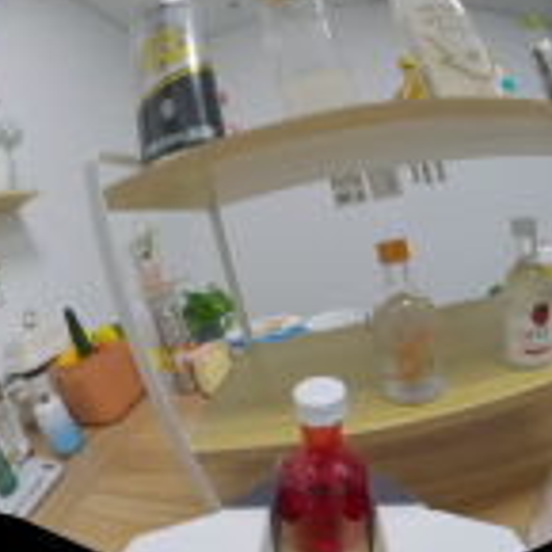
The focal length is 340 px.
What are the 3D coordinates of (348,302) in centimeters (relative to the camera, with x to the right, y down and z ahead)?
(43.9, 15.9, 199.3)

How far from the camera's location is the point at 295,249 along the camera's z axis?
1.998m

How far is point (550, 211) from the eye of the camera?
5.450ft

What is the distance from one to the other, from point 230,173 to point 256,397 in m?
0.163

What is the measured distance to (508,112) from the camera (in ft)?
0.408

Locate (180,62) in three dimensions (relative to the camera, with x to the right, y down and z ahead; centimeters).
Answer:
(-6.0, -13.0, 16.3)

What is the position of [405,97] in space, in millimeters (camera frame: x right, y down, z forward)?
(110, -166, 252)

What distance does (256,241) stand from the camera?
2030 mm

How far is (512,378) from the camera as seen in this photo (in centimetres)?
16.4

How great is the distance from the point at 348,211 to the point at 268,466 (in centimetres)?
171.6

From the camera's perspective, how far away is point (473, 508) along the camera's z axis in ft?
0.686

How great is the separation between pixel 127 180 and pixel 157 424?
531mm

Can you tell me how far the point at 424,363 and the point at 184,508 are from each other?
338 millimetres

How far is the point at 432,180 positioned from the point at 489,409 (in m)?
1.934

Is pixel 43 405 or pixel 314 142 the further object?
pixel 43 405

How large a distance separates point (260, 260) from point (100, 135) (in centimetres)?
120.0

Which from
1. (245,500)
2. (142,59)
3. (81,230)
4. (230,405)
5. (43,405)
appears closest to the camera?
(245,500)

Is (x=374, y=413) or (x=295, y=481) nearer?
(x=295, y=481)

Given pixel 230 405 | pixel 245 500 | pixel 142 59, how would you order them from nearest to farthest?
pixel 245 500, pixel 142 59, pixel 230 405

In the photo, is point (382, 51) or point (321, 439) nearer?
point (321, 439)

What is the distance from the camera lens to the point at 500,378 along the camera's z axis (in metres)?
0.169

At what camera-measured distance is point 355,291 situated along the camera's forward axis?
1.975 meters

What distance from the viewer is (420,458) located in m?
0.308
